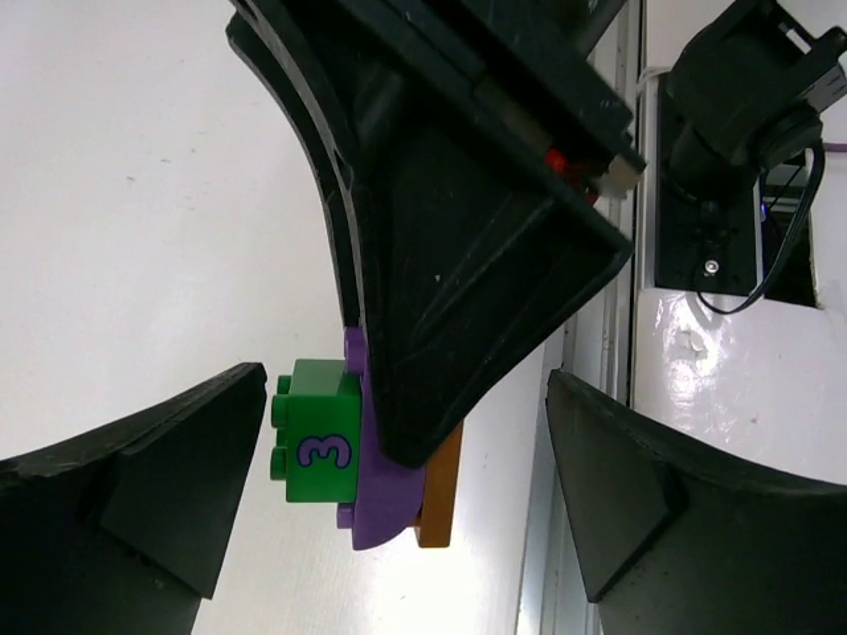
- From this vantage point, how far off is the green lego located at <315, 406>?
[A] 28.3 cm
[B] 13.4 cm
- B
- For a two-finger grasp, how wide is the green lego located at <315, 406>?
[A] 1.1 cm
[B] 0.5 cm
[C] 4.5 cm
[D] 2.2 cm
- D
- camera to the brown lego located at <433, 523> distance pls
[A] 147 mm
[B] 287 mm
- A
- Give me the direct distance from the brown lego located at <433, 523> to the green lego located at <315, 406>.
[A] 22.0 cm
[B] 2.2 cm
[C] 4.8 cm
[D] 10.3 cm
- C
